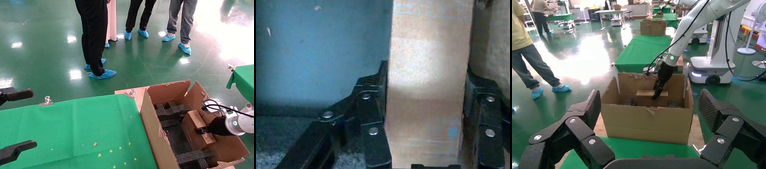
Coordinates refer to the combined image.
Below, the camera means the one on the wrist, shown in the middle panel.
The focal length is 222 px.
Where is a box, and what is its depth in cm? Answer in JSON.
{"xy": [430, 68], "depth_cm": 13.9}
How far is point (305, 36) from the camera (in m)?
0.272
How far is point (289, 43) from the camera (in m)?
0.271
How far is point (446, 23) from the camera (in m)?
0.139
